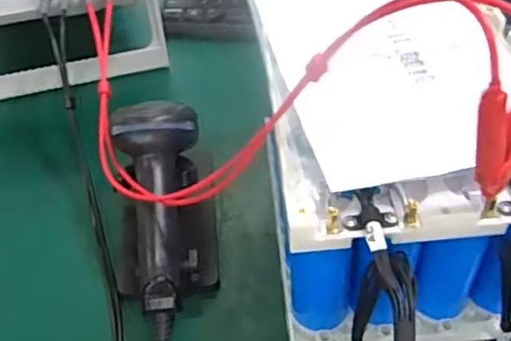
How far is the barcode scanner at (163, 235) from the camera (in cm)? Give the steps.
Opposite edges: (160, 101), (171, 312)
Actual size ≈ 16.3 cm
Size in the image = √((171 − 160)² + (312 − 101)²) = 211 px
Focal length ≈ 600 px
Depth = focal length × actual size ÷ size in the image = 600 × 16.3 ÷ 211 = 46.4 cm
